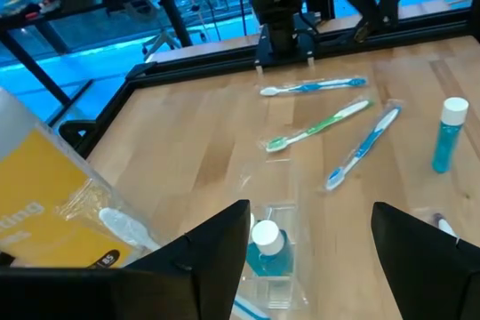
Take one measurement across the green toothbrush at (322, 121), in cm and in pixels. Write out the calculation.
Physical size ≈ 18.1 cm
Edge pixels: (266, 149), (368, 100)
Size in the image = √((368 − 266)² + (149 − 100)²) = 113 px
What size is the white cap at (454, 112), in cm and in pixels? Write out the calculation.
Physical size ≈ 2.8 cm
Edge pixels: (452, 124), (457, 97)
Size in the image = √((457 − 452)² + (124 − 97)²) = 27 px
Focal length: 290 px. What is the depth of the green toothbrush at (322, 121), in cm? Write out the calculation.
Distance from the camera = focal length × physical size / size in the image = 290 × 18.1 / 113 = 46.5 cm
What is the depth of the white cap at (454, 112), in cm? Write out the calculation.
Distance from the camera = focal length × physical size / size in the image = 290 × 2.8 / 27 = 30.1 cm
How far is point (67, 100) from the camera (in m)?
2.715
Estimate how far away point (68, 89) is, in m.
2.958
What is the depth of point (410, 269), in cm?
7.9
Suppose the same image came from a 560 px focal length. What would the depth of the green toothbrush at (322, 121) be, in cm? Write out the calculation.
Distance from the camera = focal length × physical size / size in the image = 560 × 18.1 / 113 = 89.7 cm
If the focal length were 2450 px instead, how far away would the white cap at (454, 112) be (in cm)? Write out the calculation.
Distance from the camera = focal length × physical size / size in the image = 2450 × 2.8 / 27 = 254.1 cm
